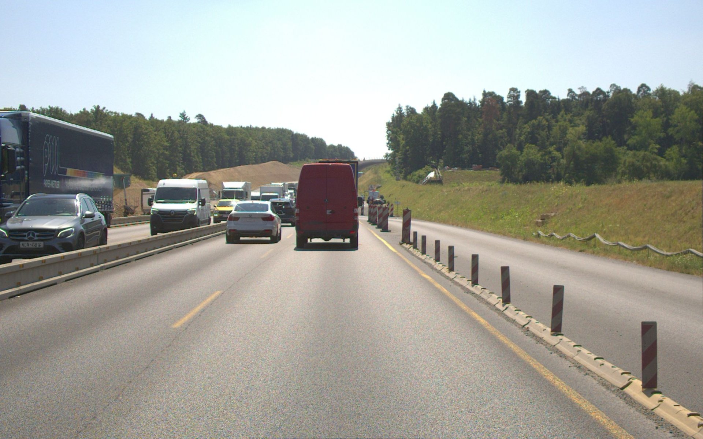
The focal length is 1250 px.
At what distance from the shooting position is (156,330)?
565 inches

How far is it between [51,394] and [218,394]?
131cm

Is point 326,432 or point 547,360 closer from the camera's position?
point 326,432

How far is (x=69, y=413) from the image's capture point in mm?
8902

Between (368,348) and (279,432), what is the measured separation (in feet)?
15.6

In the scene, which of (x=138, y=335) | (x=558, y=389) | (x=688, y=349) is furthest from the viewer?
(x=138, y=335)

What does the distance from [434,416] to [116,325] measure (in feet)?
22.3

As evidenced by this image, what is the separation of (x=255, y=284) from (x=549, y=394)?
506 inches

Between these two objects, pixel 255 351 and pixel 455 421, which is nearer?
pixel 455 421

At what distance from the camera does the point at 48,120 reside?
36.7 metres

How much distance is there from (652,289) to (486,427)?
1400 cm

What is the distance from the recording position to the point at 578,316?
16.4 m

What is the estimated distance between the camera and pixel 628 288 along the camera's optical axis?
72.1 feet

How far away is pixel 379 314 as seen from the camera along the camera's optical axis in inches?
652

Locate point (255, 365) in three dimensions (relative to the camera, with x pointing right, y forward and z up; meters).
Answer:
(-0.86, 11.49, -1.37)

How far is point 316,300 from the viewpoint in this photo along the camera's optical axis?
18686 millimetres

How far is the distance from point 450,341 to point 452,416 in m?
4.53

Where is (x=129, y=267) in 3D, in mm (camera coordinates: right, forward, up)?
(-4763, 27176, -1126)

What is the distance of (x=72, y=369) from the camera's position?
1115 centimetres

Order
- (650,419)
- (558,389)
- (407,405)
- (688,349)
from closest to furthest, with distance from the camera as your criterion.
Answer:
1. (650,419)
2. (407,405)
3. (558,389)
4. (688,349)

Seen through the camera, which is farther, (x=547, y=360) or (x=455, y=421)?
(x=547, y=360)

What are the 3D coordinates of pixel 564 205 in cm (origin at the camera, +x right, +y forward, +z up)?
(1211, 7057, 53)

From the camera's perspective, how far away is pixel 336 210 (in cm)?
3776
